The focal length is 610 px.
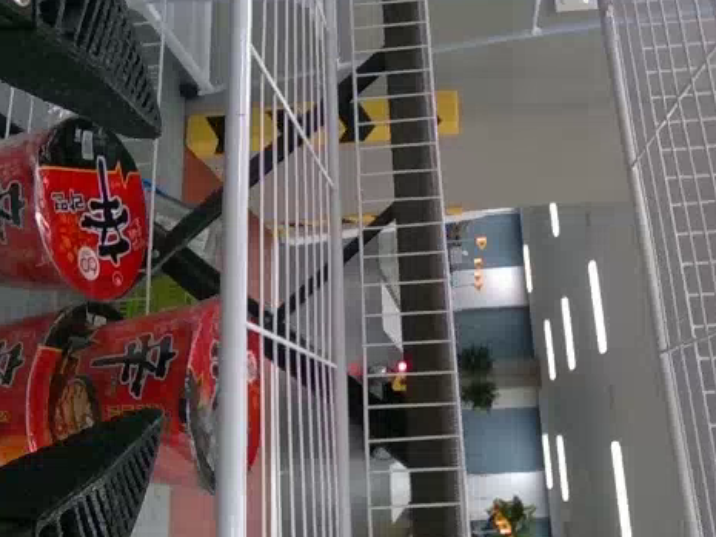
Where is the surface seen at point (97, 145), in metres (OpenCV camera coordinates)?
(-0.207, -0.098, 0.495)

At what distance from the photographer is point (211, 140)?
179.1cm

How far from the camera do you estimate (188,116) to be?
6.008ft

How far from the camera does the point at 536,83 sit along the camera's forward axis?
1.657 m

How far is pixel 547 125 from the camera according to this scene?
5.682 ft

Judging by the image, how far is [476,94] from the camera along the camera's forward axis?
168.0 cm

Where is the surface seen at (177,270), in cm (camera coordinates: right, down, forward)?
(-21.7, 0.2, 74.9)

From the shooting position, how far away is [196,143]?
5.910 ft

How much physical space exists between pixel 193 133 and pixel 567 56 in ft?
3.582

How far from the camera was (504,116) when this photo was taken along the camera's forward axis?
5.510 feet

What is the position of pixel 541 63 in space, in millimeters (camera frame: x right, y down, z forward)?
(513, -575, 1669)

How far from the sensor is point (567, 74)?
1.648 metres

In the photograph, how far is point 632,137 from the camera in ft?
1.798
